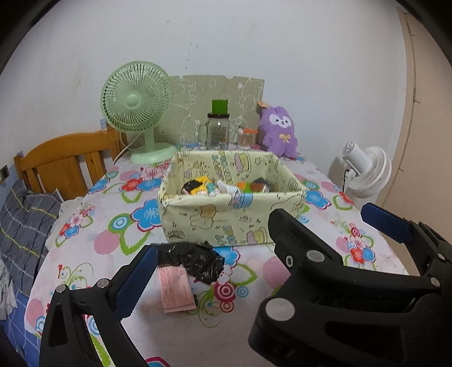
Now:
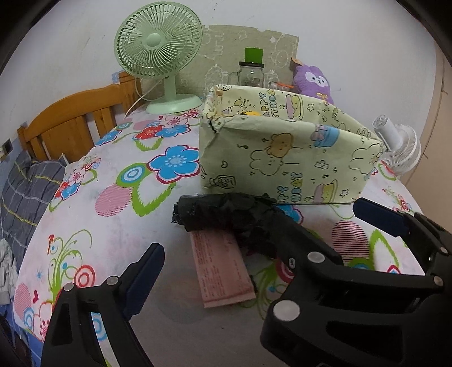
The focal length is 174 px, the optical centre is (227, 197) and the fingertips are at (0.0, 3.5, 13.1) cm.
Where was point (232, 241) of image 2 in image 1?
[183, 273]
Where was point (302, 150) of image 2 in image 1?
[225, 212]
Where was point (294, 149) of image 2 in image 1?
[219, 212]
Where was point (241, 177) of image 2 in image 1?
[187, 232]
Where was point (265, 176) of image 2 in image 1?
[203, 230]
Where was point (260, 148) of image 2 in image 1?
[195, 214]
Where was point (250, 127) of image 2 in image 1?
[184, 203]
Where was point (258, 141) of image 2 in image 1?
[192, 210]
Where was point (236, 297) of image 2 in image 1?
[184, 307]
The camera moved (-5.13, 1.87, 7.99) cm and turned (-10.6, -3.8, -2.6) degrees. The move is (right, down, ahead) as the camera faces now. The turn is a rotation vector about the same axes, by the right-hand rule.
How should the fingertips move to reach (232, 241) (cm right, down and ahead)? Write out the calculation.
Match in image 1: (183, 273)
Lens distortion: too large to triangulate
Depth ≈ 14.6 cm
Right of the camera = (x − centre x) × depth ÷ focal length = (232 − 227) × 14.6 ÷ 174 = 0.4 cm
Down from the camera = (y − centre y) × depth ÷ focal length = (241 − 197) × 14.6 ÷ 174 = 3.7 cm
From the fingertips = (right, down, depth) − fingertips = (0.4, 3.7, 14.6) − (0.0, 3.5, 13.1) = (0.4, 0.2, 1.5) cm
If I closed now, would that point be between the fingertips? maybe
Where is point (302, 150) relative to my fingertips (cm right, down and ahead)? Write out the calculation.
Match in image 1: (225, 212)
Lens distortion: too large to triangulate
Depth ≈ 13.4 cm
Right of the camera ≈ 6.3 cm
Down from the camera ≈ -4.0 cm
From the fingertips = (right, down, depth) − fingertips = (6.3, -4.0, 13.4) − (0.0, 3.5, 13.1) = (6.3, -7.5, 0.3) cm
If I closed now, would that point be between the fingertips? no
